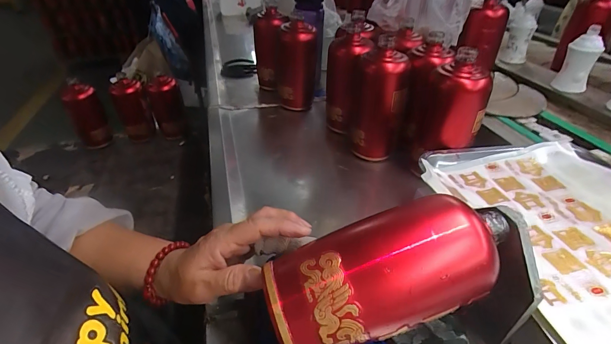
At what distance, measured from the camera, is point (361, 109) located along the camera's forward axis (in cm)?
59.3

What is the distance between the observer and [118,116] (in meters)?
0.93

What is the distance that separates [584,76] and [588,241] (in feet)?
1.66

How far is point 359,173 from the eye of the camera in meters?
0.54

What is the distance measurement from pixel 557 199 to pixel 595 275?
0.361ft

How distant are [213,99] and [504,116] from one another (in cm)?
60.4

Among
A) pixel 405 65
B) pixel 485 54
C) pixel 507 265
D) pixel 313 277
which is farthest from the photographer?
pixel 485 54

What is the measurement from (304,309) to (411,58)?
0.45m

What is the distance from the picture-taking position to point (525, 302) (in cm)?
25.9

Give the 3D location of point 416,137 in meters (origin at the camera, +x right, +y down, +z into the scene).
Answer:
(0.187, -0.059, 0.554)

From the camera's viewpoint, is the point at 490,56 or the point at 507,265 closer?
the point at 507,265

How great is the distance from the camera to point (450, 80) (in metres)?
0.44

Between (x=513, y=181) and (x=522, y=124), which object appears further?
(x=522, y=124)

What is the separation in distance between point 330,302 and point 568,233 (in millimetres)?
304

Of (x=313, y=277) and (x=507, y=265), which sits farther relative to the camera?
(x=507, y=265)

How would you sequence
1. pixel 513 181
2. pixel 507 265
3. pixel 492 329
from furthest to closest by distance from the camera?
pixel 513 181
pixel 492 329
pixel 507 265

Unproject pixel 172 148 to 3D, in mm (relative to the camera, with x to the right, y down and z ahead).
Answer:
(-377, -67, 926)

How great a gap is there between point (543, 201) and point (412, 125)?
0.718 feet

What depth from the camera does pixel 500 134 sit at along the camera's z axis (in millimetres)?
594

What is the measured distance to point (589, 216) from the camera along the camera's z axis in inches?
14.82

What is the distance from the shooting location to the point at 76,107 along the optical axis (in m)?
0.85

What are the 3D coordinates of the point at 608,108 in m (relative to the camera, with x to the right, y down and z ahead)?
(0.569, -0.119, 0.615)

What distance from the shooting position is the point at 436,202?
0.25 m
